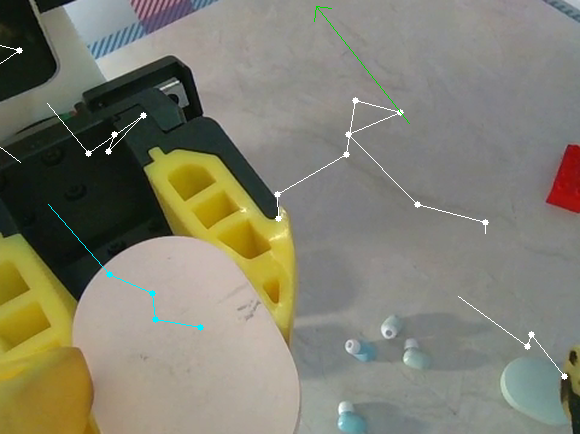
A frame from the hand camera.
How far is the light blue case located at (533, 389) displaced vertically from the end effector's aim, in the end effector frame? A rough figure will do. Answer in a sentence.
From the hand camera's perspective, the light blue case located at (533, 389) is offset from the gripper centerline by 21 cm down.

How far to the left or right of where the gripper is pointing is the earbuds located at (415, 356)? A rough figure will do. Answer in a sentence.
With respect to the gripper tips, the lateral displacement of the earbuds located at (415, 356) is 8 cm to the right.

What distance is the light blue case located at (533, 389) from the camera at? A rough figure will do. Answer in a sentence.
From the look of it, the light blue case located at (533, 389) is 35 cm from the camera.

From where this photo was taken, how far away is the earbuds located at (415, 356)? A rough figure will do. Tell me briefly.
The earbuds located at (415, 356) sit 39 cm from the camera.

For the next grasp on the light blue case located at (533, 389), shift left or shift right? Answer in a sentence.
The light blue case located at (533, 389) is positioned to the gripper's right.

